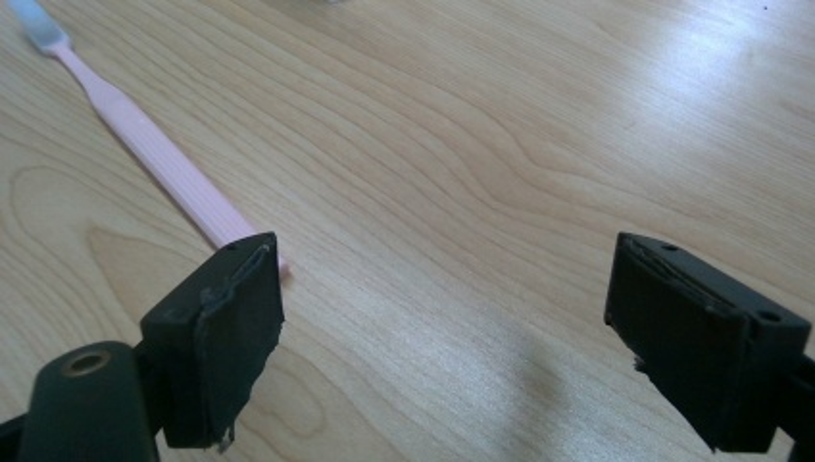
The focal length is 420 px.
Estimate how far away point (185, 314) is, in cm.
6.3
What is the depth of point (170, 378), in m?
0.063
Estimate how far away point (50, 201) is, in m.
0.143
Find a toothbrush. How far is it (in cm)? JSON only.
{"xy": [197, 195], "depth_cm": 14.7}
